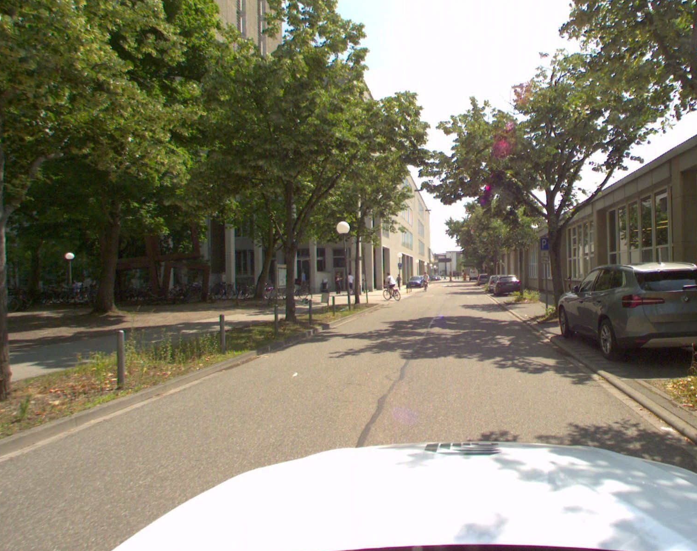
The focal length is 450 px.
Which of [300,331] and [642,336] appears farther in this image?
[300,331]

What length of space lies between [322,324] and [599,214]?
1281 cm

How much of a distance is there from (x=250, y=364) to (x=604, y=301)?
21.4 feet

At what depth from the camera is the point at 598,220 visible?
17844 millimetres

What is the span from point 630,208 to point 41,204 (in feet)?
69.8

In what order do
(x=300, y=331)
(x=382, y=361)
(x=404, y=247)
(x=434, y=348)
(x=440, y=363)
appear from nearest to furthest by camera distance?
(x=440, y=363) < (x=382, y=361) < (x=434, y=348) < (x=300, y=331) < (x=404, y=247)

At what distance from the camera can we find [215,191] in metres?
16.2

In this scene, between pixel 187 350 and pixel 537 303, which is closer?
pixel 187 350

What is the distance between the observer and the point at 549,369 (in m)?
6.67

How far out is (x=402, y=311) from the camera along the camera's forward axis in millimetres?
19971

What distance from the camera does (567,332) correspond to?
955 cm

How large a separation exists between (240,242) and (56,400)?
47452 millimetres

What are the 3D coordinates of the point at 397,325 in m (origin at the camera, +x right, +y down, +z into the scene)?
(1.65, 1.57, 14.16)

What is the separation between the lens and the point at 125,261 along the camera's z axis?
26.8 m

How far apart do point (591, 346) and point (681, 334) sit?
246 centimetres

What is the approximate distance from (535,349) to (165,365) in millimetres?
6673

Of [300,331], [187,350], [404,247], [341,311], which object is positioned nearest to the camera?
[187,350]

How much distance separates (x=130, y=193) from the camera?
1733 centimetres

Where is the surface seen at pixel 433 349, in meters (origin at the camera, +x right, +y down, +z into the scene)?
(1.78, 1.51, 9.10)

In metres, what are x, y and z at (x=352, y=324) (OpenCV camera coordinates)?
(0.31, 1.62, 15.52)

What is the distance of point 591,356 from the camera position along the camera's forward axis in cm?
733

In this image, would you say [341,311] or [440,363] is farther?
[341,311]

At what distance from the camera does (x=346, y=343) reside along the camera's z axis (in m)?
10.8
